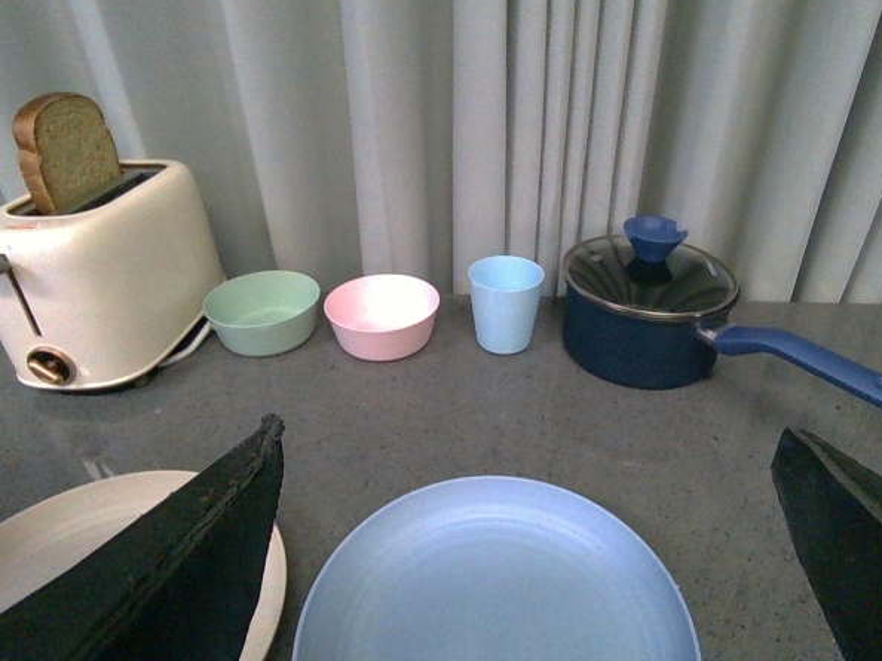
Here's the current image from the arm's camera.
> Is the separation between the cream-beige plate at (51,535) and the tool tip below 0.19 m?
No.
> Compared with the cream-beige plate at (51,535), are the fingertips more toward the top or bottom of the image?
Top.
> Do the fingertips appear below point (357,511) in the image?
No.
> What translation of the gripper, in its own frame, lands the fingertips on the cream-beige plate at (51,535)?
0.294 m to the left, 0.258 m down and 0.188 m forward.
